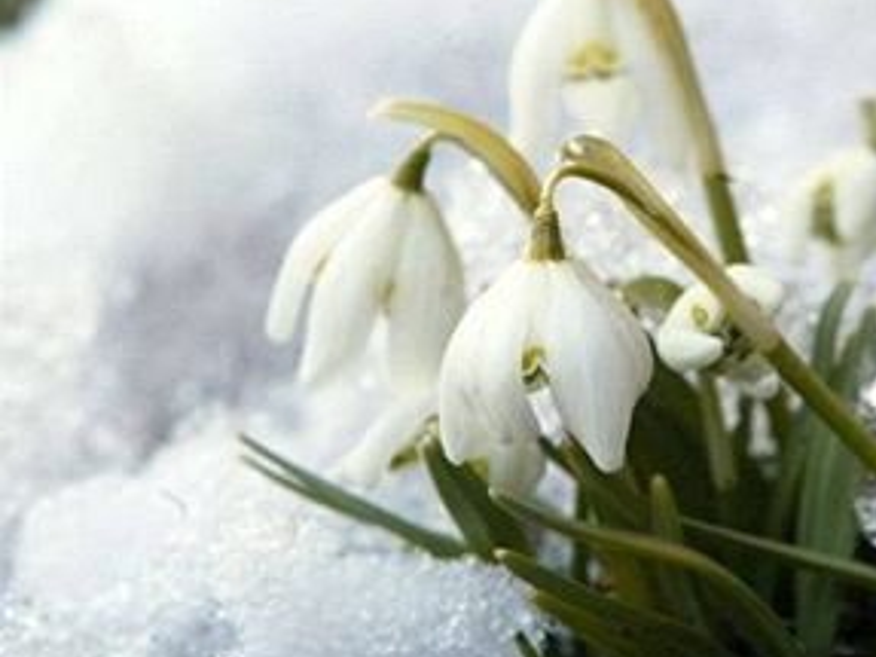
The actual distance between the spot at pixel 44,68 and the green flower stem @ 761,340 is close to 190 millimeters.
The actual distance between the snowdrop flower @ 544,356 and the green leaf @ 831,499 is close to 58 millimeters.
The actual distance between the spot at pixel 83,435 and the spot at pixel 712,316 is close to 132 millimeters.
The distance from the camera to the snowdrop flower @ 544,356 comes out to 332 millimeters.
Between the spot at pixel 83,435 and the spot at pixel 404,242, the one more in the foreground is the spot at pixel 404,242.
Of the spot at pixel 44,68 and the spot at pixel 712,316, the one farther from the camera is the spot at pixel 44,68.
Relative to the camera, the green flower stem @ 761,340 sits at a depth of 349 millimeters.
